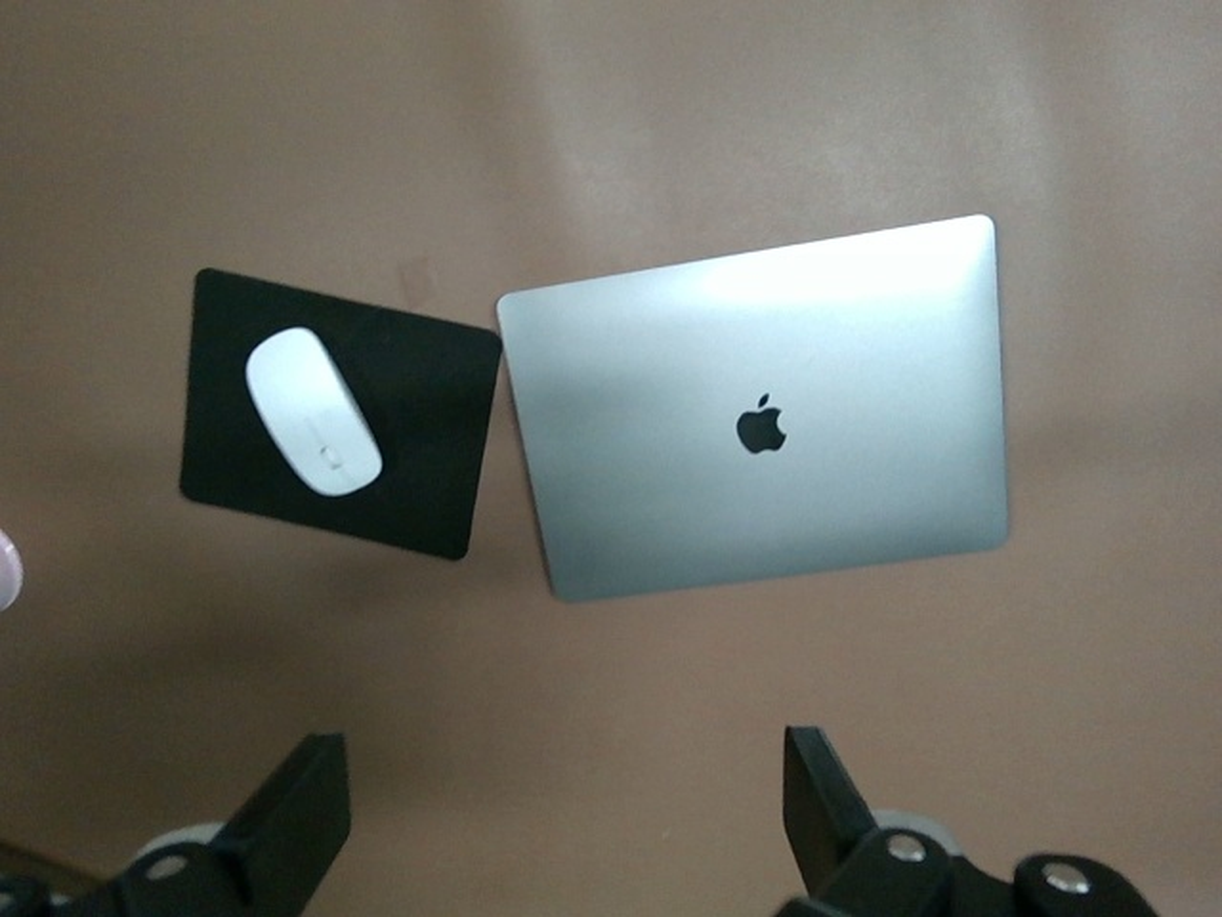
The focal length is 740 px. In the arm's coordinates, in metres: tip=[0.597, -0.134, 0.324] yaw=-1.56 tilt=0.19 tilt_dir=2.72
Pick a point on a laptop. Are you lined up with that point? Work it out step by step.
Laptop: pixel (778, 411)
Spot straight below the gripper: (639, 433)
Offset right in the image: about 0.088 m
Offset up in the image: about 0.013 m
Image right, in the arm's axes = (cos(yaw), sin(yaw)) = (cos(-1.56), sin(-1.56)) = (0.011, -1.000)
Image up, in the arm's axes = (-sin(yaw), cos(yaw)) = (1.000, 0.011)
Move = offset right * image right + offset up * image up = 0.088 * (0.011, -1.000) + 0.013 * (1.000, 0.011) = (0.014, -0.088) m
Goal = tip + move = (0.597, -0.134) + (0.014, -0.088) = (0.611, -0.222) m
Length of the move = sqrt(0.014^2 + (-0.088)^2) = 0.089 m
Lined up (within 0.02 m)? 0.089 >= 0.02, so no
